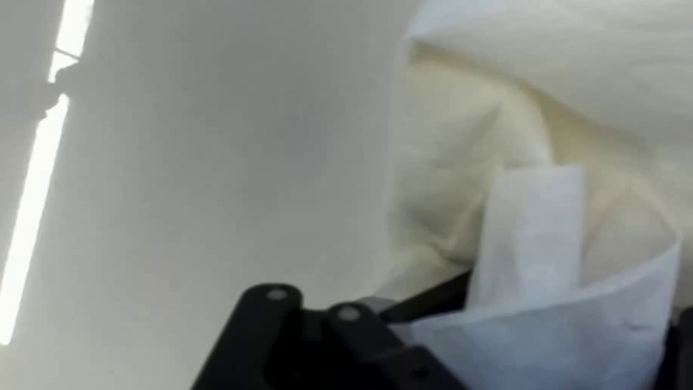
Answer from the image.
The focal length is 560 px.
Give the 3D distance separating the spot at pixel (375,75) and the spot at pixel (363,263). [cm] Roughly is fine.

About 6 cm

what depth is the spot at pixel (269,165) at
[cm] Roughly is fine.

About 18 cm

dist the spot at pixel (226,116) to the spot at pixel (292,39)? [cm] Roughly is fine.

About 3 cm

The spot at pixel (83,371) is how far from the camera? [cm] Roughly is fine.

About 25 cm

From where the camera stands, is the spot at pixel (363,263) or the spot at pixel (375,75) closer?

The spot at pixel (375,75)

i need the depth for the spot at pixel (292,39)
[cm] Roughly is fine.

About 16 cm

40 cm — is the spot at pixel (226,116) closer than that to the camera? (yes/no)

Yes

